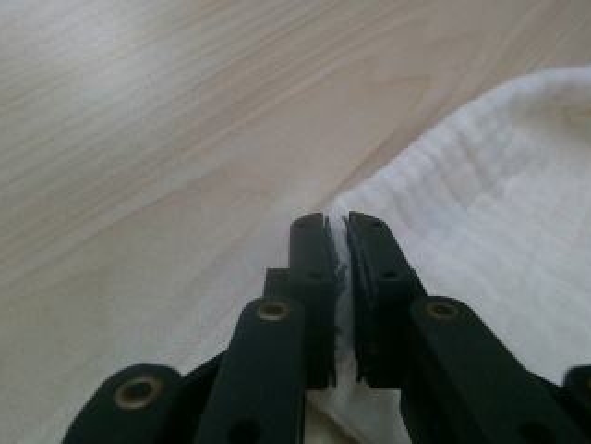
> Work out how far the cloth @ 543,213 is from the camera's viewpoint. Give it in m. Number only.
0.118
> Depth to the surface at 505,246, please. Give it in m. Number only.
0.108
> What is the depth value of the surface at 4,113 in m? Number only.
0.134
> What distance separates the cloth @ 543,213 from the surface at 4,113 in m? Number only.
0.176
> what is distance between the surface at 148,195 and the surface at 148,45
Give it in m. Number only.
0.068
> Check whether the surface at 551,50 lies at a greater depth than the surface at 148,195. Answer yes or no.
Yes.
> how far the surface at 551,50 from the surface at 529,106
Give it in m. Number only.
0.045
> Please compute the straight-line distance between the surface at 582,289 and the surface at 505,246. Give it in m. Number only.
0.021
